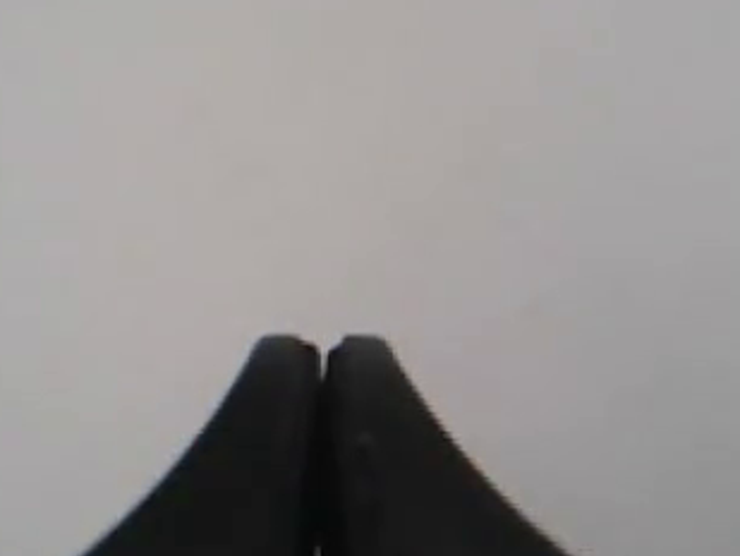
How far does the camera sit from pixel <707, 279>? Report lengths in cm. Roughly is fine. -> 28 cm
How far into the scene is pixel <61, 147>, counting from the camera? Report lengths in cm. Roughly is fine. -> 50 cm
Estimate the distance from the camera to pixel <247, 312>. Report lengths in cm. Roughly is fine. -> 38 cm
